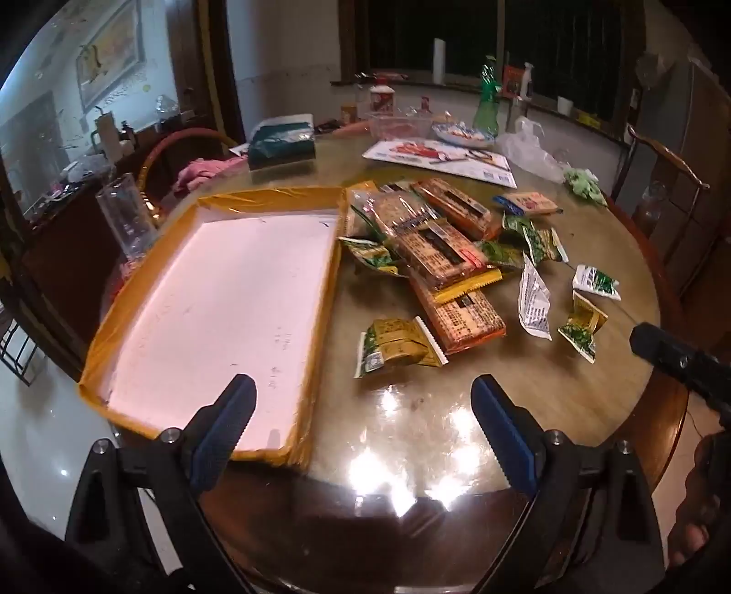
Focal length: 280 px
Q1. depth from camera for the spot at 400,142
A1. 0.591 metres

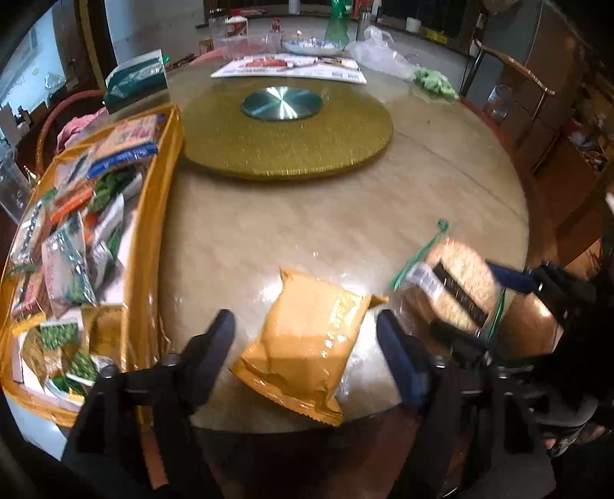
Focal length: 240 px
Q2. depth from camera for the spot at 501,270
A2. 0.139 metres

